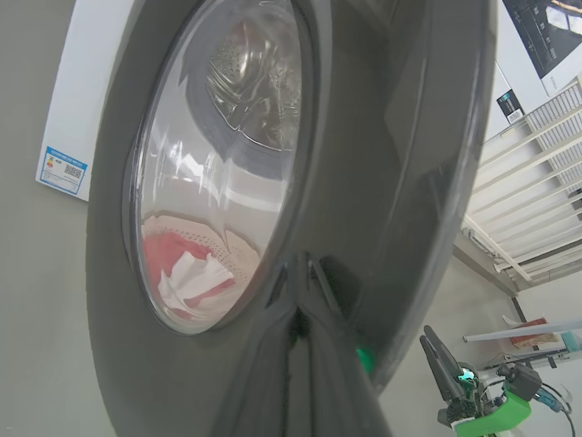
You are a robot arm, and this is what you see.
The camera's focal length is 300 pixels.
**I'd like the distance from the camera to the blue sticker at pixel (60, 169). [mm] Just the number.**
546

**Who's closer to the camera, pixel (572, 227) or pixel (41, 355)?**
pixel (41, 355)

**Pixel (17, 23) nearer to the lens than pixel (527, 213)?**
Yes

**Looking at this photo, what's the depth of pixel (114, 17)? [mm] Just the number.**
348

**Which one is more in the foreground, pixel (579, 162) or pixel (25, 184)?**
pixel (25, 184)

